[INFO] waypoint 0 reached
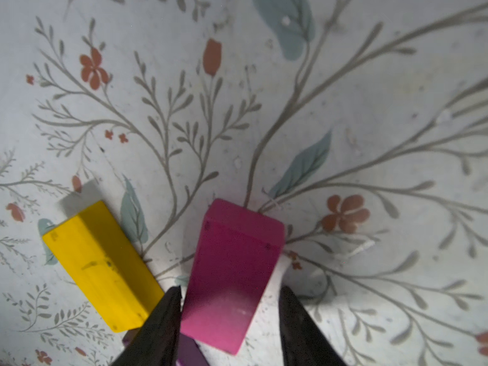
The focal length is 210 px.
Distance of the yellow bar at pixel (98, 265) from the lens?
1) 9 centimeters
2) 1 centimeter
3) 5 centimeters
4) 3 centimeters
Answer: 1
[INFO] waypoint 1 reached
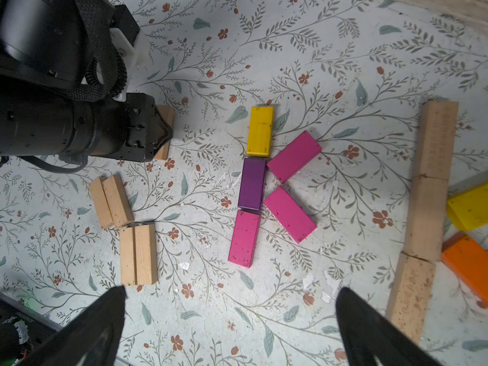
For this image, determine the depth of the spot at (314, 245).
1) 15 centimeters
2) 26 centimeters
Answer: 2
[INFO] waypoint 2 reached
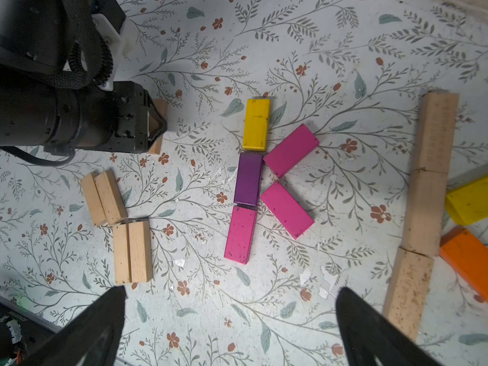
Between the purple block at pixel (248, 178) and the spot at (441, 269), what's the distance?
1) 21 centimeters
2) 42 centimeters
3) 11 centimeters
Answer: 1
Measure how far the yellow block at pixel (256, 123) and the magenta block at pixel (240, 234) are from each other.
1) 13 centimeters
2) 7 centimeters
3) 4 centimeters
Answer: 1
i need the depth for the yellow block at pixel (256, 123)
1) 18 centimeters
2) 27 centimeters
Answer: 2
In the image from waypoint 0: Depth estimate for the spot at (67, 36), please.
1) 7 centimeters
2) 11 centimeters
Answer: 1
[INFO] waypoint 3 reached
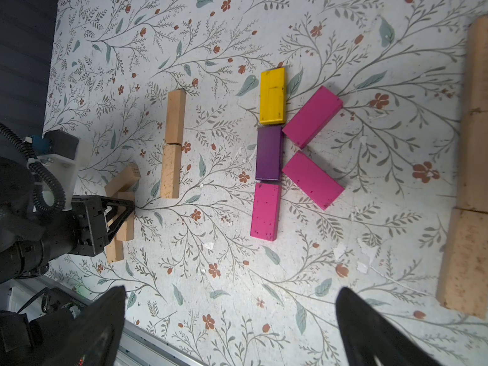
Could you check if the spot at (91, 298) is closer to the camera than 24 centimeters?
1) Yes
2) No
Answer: 2
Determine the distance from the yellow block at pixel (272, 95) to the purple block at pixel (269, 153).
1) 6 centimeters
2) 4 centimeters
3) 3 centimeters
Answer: 1
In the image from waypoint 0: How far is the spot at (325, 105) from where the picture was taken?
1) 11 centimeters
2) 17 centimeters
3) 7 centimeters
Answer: 3
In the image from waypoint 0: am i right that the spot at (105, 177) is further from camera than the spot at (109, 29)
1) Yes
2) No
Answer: 1
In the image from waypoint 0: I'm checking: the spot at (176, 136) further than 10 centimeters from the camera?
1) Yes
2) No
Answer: 2
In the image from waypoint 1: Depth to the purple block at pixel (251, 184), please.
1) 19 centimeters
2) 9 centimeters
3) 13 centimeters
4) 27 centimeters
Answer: 4
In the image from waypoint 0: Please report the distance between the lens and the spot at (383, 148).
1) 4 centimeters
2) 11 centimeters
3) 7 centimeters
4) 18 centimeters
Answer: 3
